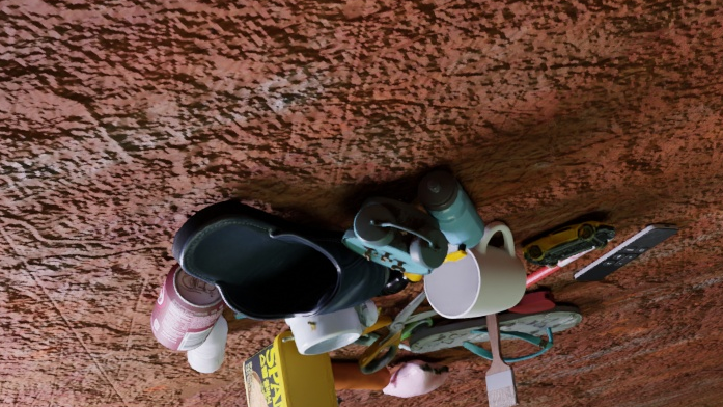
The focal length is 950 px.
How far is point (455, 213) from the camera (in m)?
0.878
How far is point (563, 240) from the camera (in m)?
1.044
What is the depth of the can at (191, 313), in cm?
95.8
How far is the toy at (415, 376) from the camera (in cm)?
144.5
